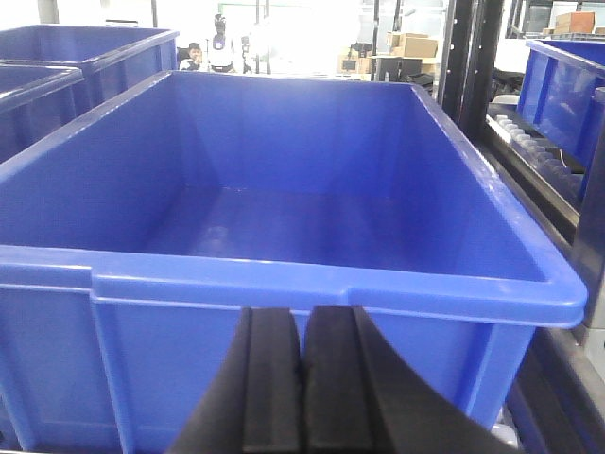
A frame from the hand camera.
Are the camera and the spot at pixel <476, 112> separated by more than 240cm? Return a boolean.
False

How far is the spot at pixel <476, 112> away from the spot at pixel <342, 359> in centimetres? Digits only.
98

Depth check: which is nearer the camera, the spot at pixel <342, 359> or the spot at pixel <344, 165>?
spot at pixel <342, 359>

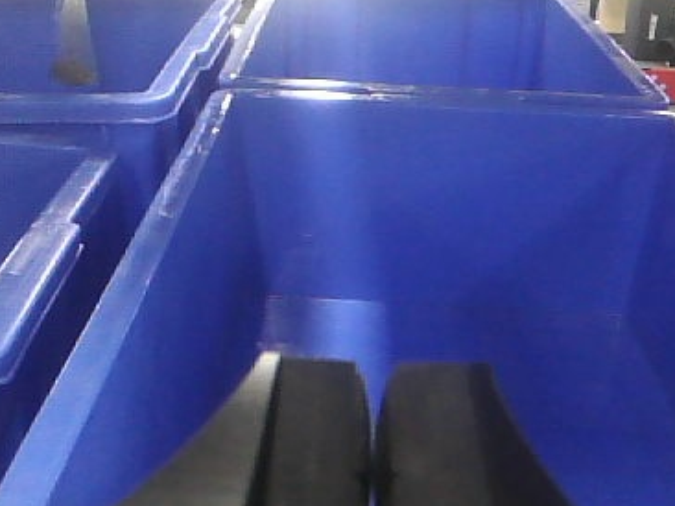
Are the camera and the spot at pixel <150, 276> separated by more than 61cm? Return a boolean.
False

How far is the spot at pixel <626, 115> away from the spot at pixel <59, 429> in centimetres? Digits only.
48

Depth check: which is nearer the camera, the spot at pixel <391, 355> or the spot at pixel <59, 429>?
spot at pixel <59, 429>

